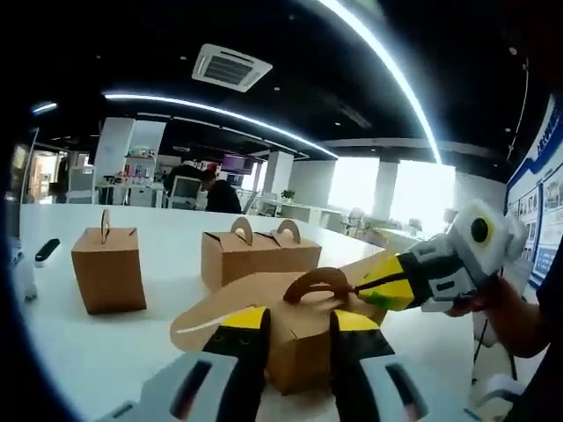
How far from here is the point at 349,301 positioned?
148 millimetres

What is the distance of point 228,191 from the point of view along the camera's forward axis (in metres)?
2.32

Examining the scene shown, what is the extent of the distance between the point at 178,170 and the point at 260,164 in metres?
3.85

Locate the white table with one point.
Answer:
(88, 352)

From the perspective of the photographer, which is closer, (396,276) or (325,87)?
(396,276)

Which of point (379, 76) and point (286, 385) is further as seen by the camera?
point (379, 76)

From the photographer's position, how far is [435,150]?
2.61 m

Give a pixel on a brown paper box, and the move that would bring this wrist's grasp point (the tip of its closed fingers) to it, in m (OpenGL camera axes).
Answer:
[303, 352], offset (0.008, -0.029, 0.026)

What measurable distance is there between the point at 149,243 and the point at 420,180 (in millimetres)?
4843

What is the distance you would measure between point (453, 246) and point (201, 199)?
2771 millimetres

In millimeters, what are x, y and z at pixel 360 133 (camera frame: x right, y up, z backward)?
(1438, 2060, -3556)

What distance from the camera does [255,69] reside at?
1639 mm

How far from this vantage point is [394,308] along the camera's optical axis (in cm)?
13.4

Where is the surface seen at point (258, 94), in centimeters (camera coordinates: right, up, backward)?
(-63.4, 226.8, -256.0)

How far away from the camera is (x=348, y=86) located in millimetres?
2041

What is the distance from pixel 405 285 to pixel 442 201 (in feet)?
15.07

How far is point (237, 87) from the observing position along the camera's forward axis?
2074 millimetres

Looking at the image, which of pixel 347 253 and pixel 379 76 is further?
pixel 379 76

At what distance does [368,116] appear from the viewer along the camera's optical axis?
277.1 centimetres
